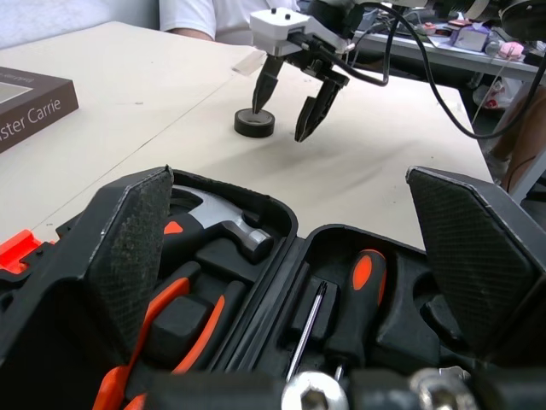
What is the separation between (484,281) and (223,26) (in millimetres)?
978

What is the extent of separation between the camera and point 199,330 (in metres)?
0.178

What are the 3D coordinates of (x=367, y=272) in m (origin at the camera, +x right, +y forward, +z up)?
(0.061, 0.219, -0.045)

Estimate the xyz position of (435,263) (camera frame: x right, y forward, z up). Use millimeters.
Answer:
(41, 84, -15)

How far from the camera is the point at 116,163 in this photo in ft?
1.115

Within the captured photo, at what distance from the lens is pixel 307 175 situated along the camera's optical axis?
0.354m

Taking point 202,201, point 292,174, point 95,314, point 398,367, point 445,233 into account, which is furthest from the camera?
point 292,174

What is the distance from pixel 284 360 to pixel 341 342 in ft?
0.108

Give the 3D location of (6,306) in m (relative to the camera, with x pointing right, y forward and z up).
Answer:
(-0.139, 0.172, -0.053)

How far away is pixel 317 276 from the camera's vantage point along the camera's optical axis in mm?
234

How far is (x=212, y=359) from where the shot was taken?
6.57 inches

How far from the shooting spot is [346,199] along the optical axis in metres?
0.328

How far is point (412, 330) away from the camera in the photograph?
0.195m

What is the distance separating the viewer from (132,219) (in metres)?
0.069

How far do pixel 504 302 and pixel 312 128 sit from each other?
0.339 metres

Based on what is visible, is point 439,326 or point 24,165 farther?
point 24,165

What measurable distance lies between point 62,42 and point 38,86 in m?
0.359

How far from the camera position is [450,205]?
77 mm

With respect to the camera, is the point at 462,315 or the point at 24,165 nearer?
the point at 462,315

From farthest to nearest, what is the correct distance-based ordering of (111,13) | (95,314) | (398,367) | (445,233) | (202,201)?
1. (111,13)
2. (202,201)
3. (398,367)
4. (445,233)
5. (95,314)

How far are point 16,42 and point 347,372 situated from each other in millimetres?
720

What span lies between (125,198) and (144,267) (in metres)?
0.017

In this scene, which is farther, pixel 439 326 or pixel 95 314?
pixel 439 326
